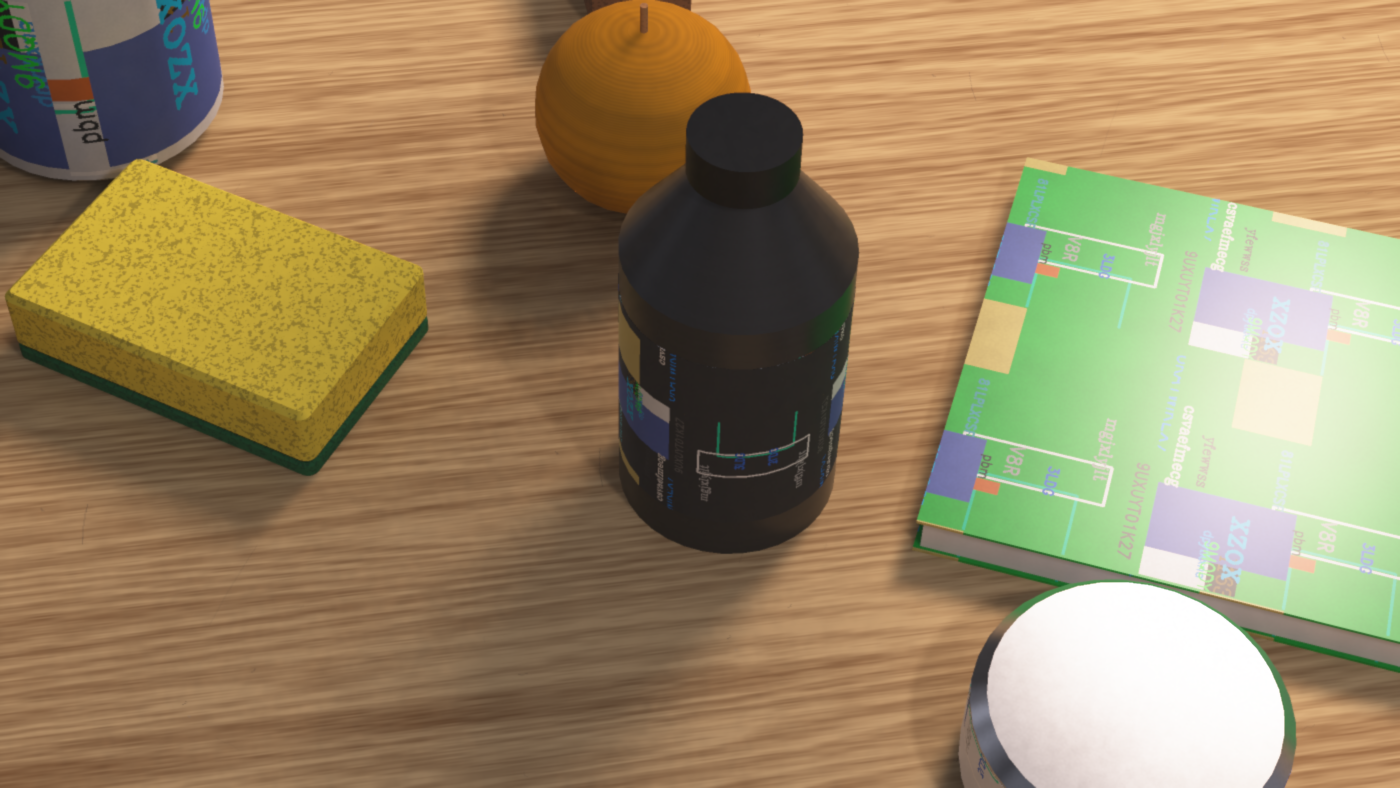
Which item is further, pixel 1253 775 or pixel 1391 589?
pixel 1391 589

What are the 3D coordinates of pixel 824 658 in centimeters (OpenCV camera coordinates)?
(3.5, 7.4, 64.3)

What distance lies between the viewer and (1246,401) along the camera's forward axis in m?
0.69

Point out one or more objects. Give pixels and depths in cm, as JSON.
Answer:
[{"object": "sponge", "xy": [221, 315], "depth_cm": 68.4}]

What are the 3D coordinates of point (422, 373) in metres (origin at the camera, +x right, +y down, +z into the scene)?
(-0.086, -0.006, 0.709)

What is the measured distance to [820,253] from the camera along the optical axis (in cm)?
60.0

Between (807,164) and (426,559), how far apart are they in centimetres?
20.4

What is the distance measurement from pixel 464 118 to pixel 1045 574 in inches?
10.39

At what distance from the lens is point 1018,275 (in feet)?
2.37

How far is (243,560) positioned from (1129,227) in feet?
0.98

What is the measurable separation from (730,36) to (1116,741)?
331mm

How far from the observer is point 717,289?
0.59 metres

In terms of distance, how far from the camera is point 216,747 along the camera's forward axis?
620 mm

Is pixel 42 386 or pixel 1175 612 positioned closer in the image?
pixel 1175 612

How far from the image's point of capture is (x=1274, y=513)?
2.177ft

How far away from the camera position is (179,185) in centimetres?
72.0

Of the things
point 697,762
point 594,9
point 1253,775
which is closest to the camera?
point 1253,775

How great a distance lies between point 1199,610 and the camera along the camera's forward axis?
0.61 metres
